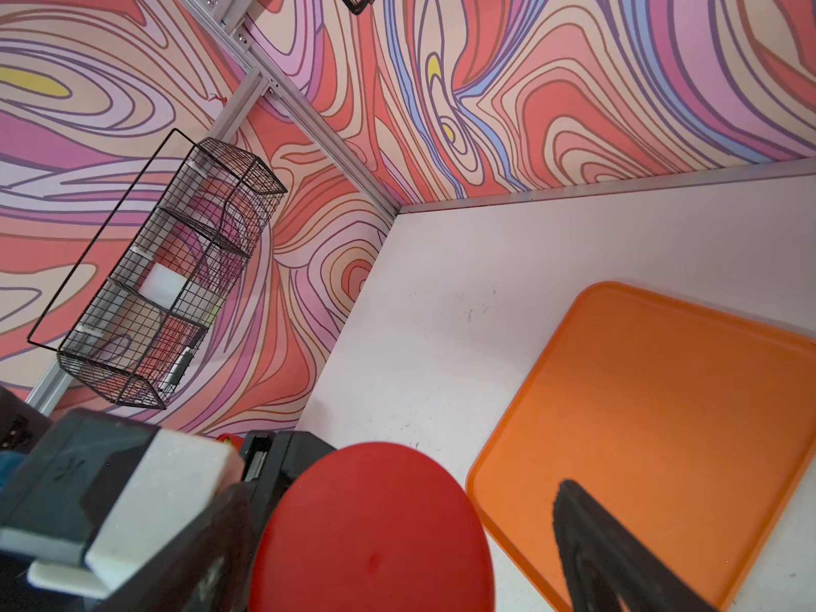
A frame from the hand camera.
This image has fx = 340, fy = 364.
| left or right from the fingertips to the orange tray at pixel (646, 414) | right |
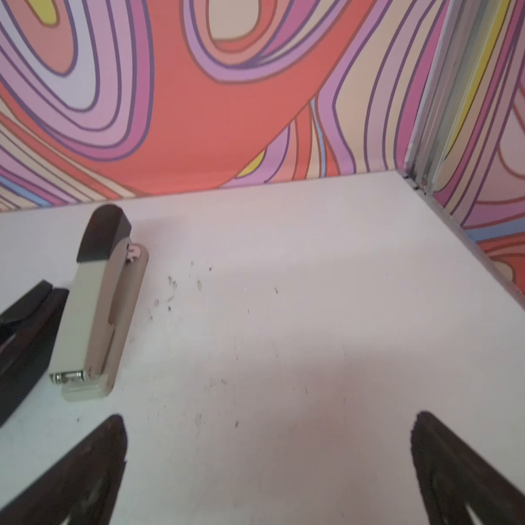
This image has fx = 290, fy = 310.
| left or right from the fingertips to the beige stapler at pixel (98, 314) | left |
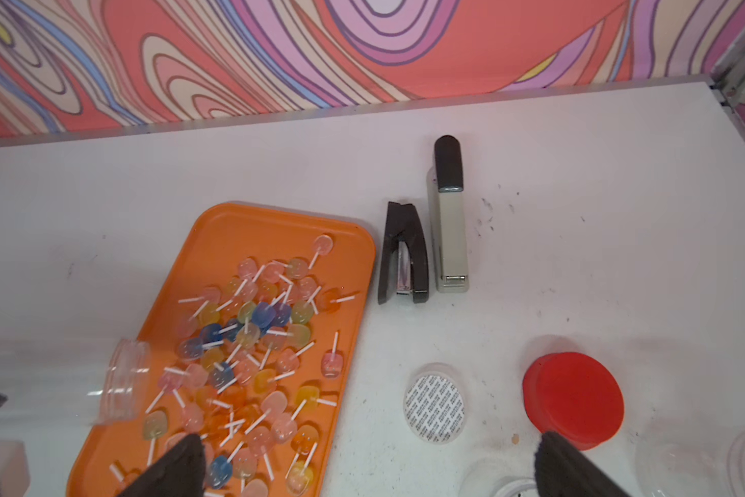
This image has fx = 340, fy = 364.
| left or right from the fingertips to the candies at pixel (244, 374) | left |
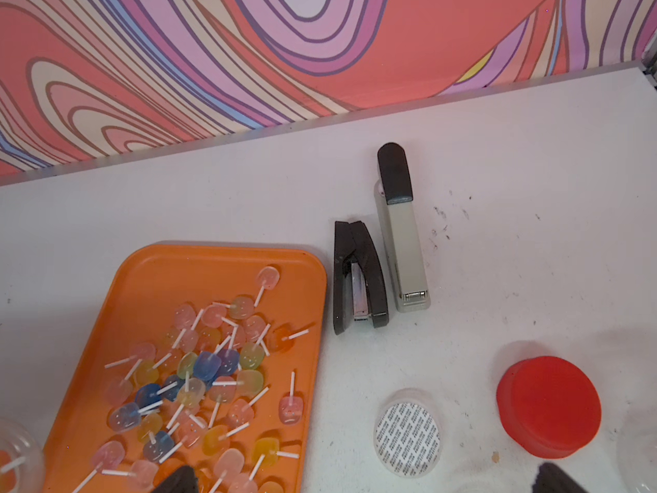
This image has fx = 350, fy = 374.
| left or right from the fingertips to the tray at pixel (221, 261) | left |
